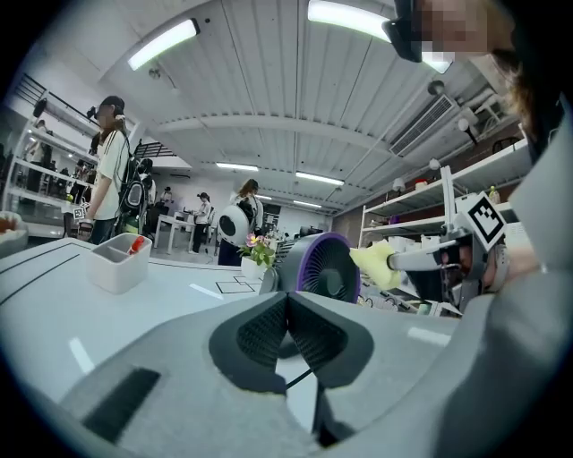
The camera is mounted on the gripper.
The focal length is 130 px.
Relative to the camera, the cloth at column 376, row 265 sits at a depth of 0.18 m.
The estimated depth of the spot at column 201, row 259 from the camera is 2.78 m.
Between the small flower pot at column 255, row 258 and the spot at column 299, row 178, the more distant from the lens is the spot at column 299, row 178.
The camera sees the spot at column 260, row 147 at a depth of 2.97 m.
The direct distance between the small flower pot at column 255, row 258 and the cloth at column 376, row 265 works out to 0.36 m.
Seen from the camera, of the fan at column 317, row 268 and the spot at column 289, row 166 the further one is the spot at column 289, row 166.
